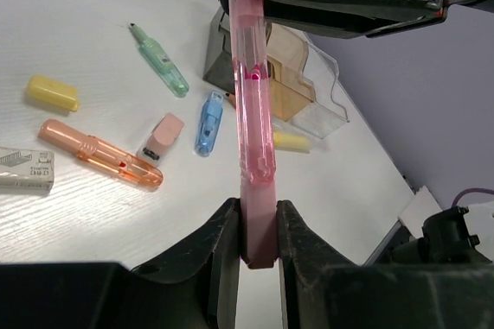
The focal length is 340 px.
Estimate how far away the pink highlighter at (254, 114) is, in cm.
13.4
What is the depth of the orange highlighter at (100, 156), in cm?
31.5
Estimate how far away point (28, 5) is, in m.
0.36
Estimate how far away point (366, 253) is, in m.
0.53
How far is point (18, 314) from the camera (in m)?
0.03
